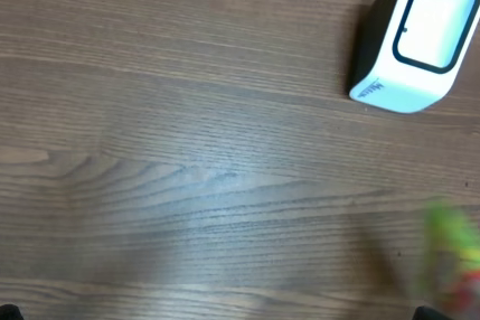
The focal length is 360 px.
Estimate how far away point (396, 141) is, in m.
0.420
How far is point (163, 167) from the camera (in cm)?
36.9
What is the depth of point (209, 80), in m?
0.381
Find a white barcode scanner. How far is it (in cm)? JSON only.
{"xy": [419, 27], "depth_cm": 34.3}
